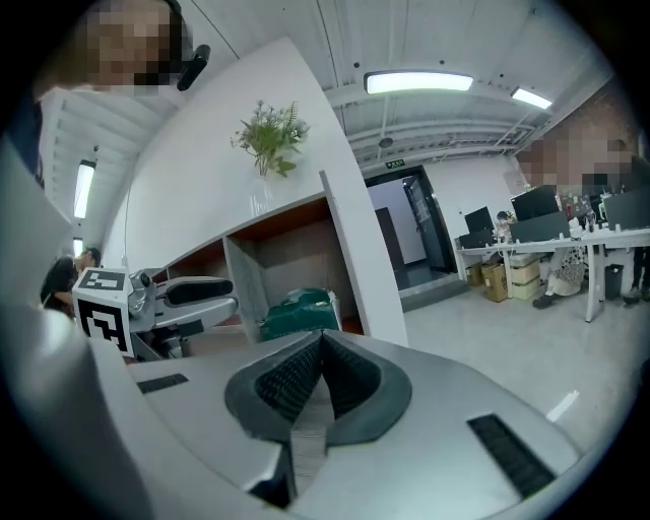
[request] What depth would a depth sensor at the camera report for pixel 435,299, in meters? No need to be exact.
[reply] 2.4 meters or so.
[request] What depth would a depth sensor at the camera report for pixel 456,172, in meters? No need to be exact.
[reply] 2.5 meters or so.
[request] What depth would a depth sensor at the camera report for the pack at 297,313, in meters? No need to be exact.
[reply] 0.3 meters or so.
